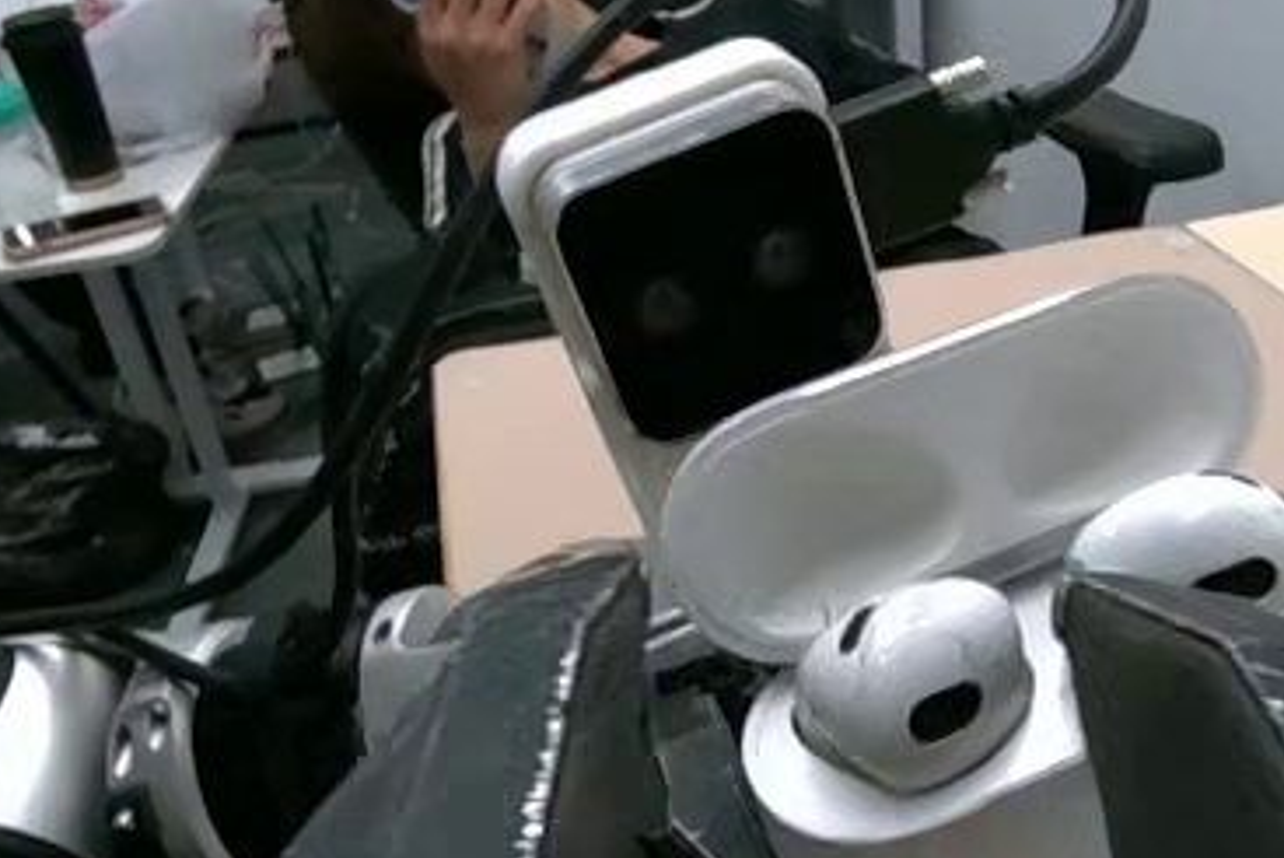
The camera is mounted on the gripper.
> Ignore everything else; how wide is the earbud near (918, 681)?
About 20 mm.
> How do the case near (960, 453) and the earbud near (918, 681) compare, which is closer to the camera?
The earbud.
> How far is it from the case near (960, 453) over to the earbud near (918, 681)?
About 33 mm.
